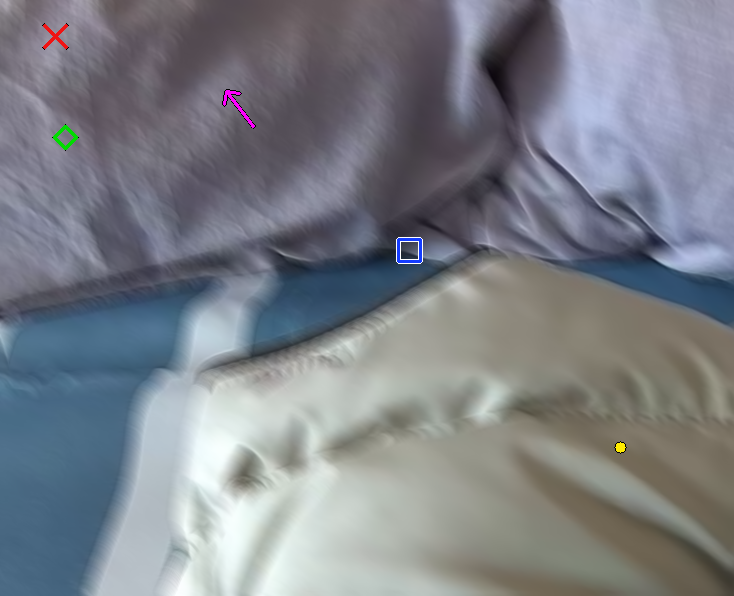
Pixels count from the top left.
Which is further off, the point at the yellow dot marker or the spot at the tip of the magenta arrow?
The spot at the tip of the magenta arrow.
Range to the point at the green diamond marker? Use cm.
Approx. 25.7 centimetres.
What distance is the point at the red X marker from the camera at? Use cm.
Approx. 24.7 centimetres.
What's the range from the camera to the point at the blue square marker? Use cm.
Approx. 29.7 centimetres.
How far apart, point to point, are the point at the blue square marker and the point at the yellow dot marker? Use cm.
Approx. 20.7 centimetres.
